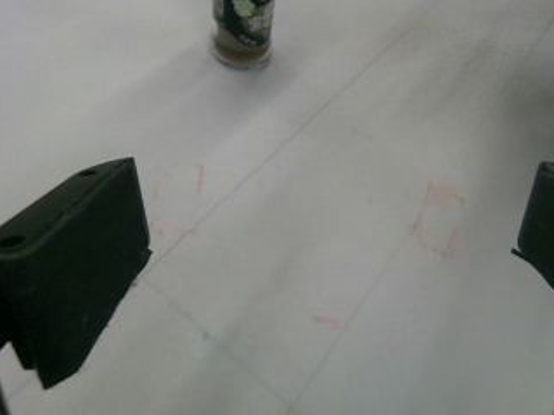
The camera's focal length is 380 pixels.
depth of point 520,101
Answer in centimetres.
27.7 centimetres
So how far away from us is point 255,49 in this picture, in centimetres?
24.3 centimetres
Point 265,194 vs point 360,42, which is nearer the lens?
point 265,194
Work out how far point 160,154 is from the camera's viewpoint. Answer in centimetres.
21.6 centimetres
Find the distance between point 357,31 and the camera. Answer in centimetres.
28.9 centimetres
